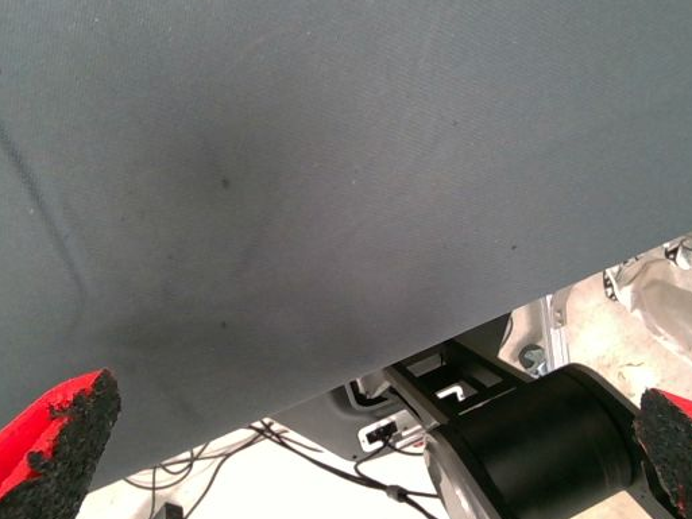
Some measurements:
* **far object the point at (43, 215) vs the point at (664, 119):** point at (664, 119)
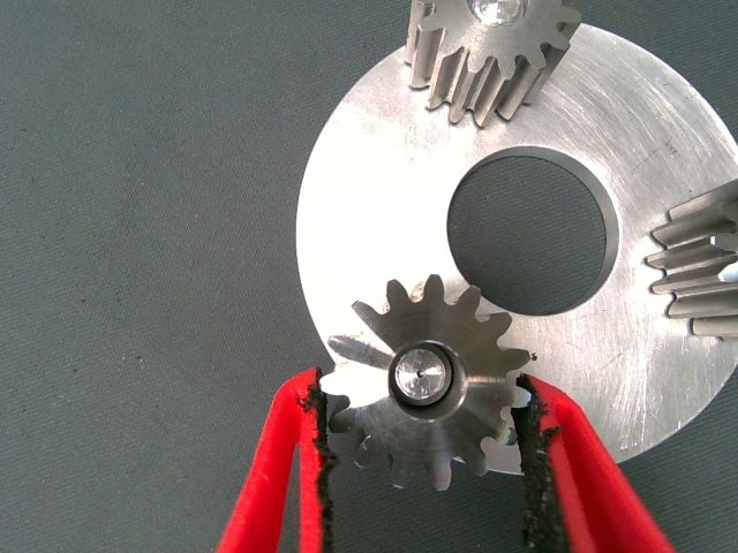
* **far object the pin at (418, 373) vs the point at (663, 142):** point at (663, 142)
